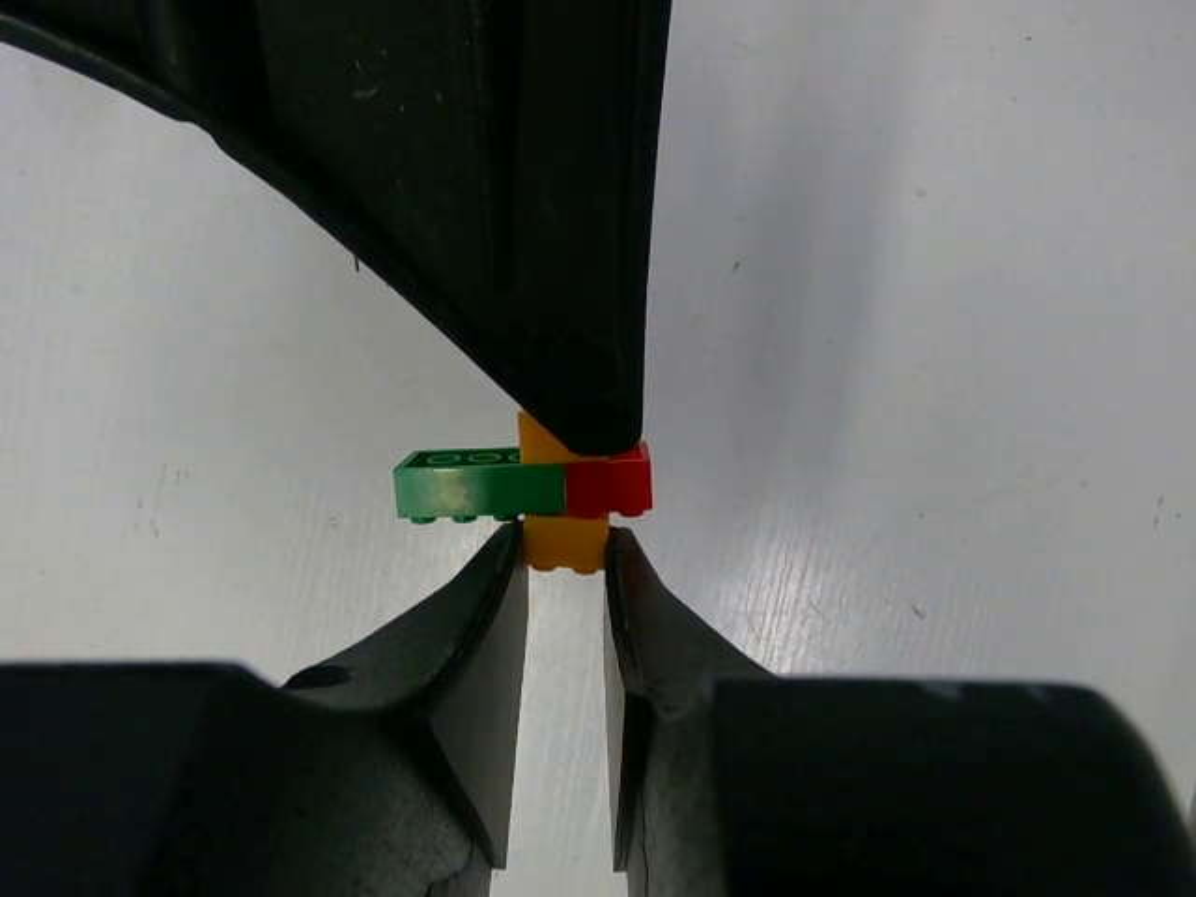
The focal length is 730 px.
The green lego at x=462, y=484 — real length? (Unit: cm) 3.1
